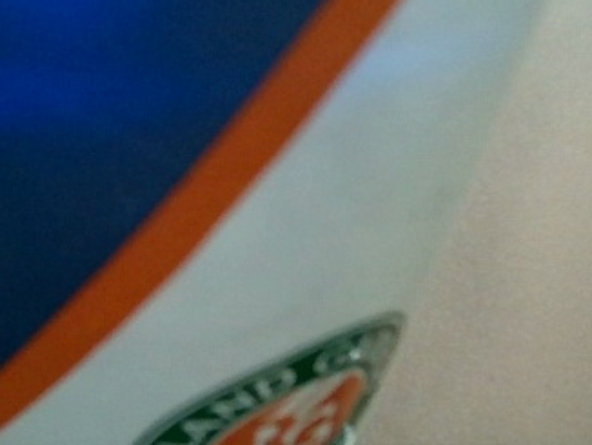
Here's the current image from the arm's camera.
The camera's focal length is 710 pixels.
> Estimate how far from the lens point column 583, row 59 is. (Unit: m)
Depth: 0.323 metres.
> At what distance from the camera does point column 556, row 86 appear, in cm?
About 30.7 centimetres.
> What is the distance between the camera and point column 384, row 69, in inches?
2.7 inches from the camera.
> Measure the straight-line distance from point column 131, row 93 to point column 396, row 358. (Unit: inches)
roughly 6.3 inches
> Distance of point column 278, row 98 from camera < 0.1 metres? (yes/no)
Yes.
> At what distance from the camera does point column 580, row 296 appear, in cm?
About 23.1 centimetres.
